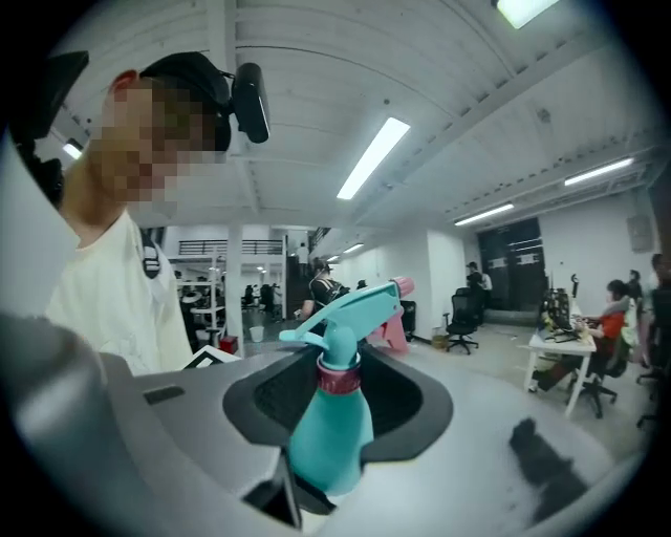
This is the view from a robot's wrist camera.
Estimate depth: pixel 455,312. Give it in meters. Pixel 455,312 has a depth from the camera of 2.726m.
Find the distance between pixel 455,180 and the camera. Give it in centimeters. Pixel 455,180 appears at a camera distance of 206.5cm.
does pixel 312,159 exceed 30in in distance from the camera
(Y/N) Y
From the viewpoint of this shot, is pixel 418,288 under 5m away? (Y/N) Y
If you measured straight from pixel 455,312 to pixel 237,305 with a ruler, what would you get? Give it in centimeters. A straight line from pixel 455,312 to pixel 237,305 would be 430.6cm long.
